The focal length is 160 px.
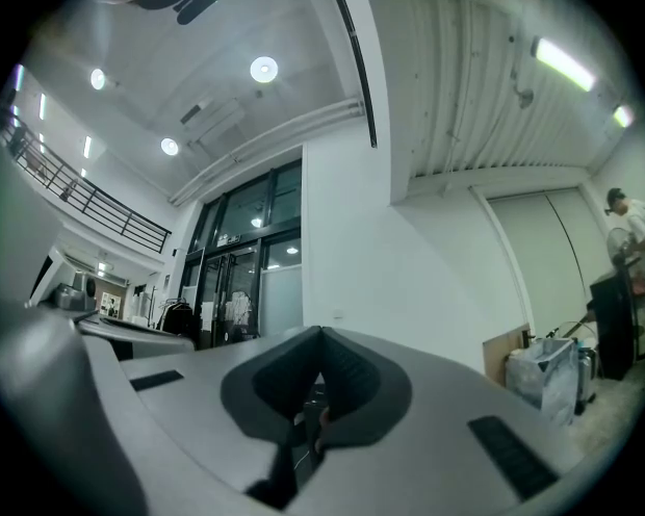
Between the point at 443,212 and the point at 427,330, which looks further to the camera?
the point at 443,212

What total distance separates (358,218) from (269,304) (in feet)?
5.568

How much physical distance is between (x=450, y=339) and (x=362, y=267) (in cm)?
107.8

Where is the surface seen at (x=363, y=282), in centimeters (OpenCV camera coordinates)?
(40.8, 24.5, 152.5)

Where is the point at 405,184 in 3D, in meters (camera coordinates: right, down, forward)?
(0.867, -0.766, 1.437)

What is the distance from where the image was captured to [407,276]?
1392mm

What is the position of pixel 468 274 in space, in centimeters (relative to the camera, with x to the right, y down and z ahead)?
(139.5, 16.5, 117.5)

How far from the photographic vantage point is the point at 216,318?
2.375 metres

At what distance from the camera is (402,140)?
3.285ft

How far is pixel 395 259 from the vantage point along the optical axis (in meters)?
1.484

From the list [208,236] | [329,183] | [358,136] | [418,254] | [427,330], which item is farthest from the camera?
[208,236]

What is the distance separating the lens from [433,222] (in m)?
1.464

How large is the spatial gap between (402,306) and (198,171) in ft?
19.023

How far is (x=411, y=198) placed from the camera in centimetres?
164.4

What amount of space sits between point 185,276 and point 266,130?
4.155 metres

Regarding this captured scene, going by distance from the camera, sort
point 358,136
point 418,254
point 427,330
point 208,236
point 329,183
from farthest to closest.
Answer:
point 208,236 > point 358,136 > point 329,183 > point 418,254 > point 427,330

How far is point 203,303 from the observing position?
266.6 cm

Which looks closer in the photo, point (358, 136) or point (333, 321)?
point (333, 321)

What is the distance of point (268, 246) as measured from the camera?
2668mm

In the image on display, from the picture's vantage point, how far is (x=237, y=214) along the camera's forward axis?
133.15 inches

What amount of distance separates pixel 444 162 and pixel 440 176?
173 mm

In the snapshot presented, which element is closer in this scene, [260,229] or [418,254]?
[418,254]

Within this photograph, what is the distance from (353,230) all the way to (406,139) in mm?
1051
